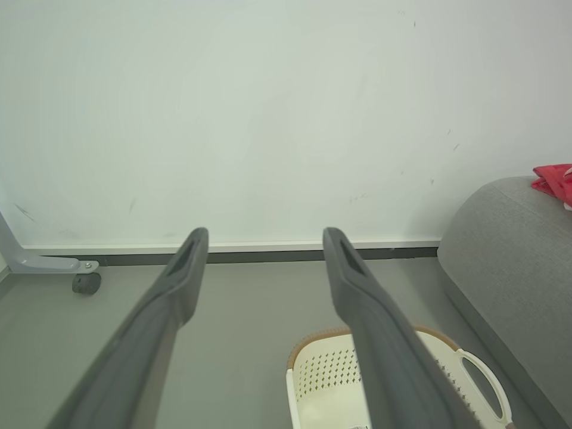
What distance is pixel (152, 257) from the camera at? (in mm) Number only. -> 746
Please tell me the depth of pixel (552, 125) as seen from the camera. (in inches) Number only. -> 29.0
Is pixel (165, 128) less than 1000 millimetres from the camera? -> yes
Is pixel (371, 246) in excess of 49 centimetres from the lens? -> yes
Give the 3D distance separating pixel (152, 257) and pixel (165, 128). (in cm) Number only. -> 34.8
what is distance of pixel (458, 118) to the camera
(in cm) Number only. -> 69.3
